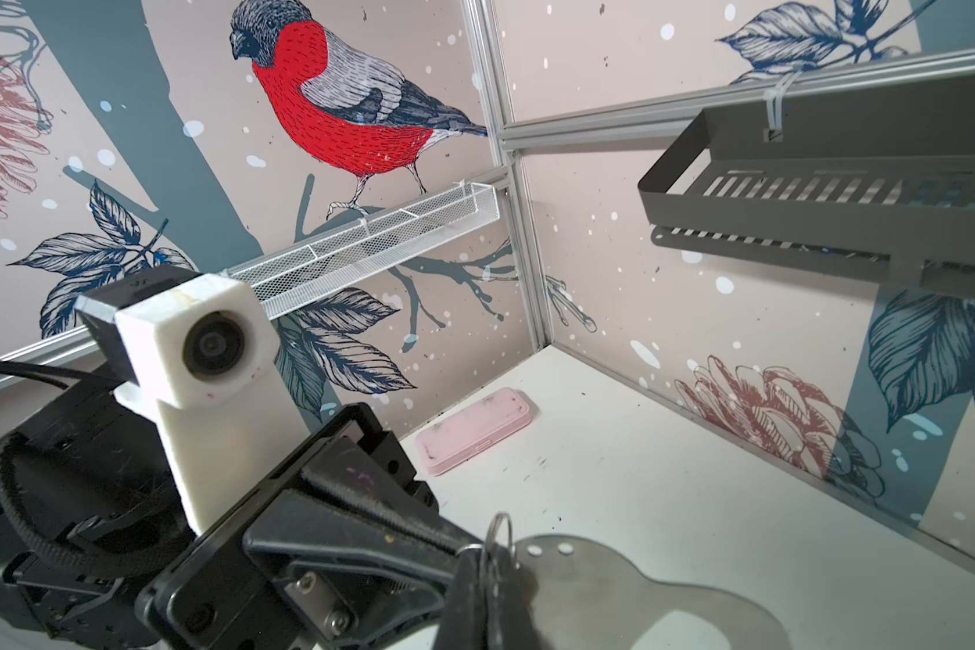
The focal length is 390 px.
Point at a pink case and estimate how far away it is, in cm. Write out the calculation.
Position in the image: (484, 422)
Endpoints: (422, 457), (525, 401)
Apparent span = √((525 - 422)² + (457 - 401)²) = 117 px
Physical span ≈ 20.2 cm
Distance = focal length · physical span / apparent span = 390 · 20.2 / 117 = 67.3 cm
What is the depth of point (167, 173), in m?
0.52
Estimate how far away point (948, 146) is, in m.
0.28
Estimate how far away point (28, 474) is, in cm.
16.0
